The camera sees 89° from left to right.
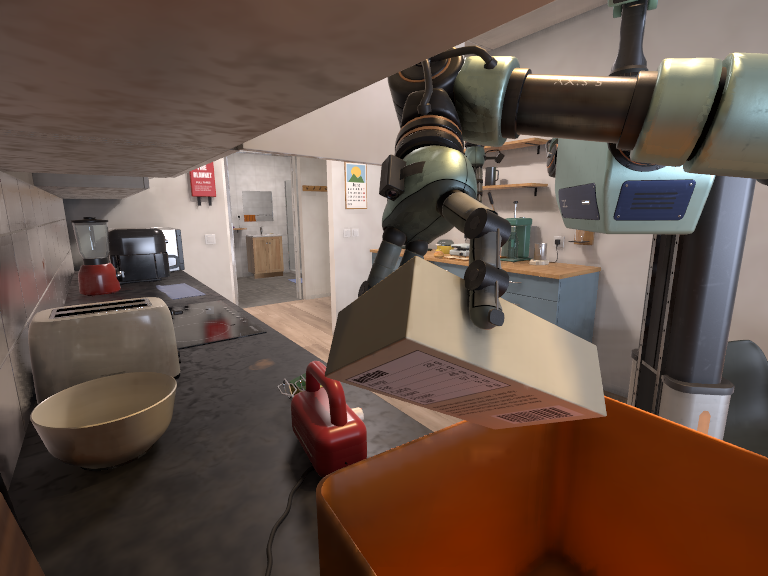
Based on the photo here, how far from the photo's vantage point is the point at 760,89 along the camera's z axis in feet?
0.796

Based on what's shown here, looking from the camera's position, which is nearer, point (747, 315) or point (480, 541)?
point (480, 541)

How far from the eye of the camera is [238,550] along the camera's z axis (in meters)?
0.471

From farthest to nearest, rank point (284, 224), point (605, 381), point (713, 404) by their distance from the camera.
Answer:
point (284, 224) > point (605, 381) > point (713, 404)

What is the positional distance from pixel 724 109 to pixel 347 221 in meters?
3.787

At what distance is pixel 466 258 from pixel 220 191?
209.9 cm

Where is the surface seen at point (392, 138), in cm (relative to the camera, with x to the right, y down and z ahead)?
(1.8, -31.2, 80.9)

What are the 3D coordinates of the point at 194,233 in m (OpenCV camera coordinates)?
(-1.527, -0.439, 3.123)

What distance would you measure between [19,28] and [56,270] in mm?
1846

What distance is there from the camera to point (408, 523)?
32.5 centimetres

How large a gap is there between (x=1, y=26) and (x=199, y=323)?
1.330 m

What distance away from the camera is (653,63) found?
237.1 cm

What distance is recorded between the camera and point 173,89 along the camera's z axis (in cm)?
29.4

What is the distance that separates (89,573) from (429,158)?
582 millimetres

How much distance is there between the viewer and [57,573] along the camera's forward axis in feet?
1.451

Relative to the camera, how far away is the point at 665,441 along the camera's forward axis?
34.5cm

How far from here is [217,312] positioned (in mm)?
1557

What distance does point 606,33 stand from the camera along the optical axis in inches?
100.66

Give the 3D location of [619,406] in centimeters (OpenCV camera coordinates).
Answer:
(22.8, 11.5, 37.6)

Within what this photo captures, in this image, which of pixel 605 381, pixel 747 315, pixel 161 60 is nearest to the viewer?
pixel 161 60

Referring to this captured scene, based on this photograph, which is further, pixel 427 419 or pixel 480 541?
pixel 427 419

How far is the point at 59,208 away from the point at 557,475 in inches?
110.90

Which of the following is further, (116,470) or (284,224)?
(284,224)
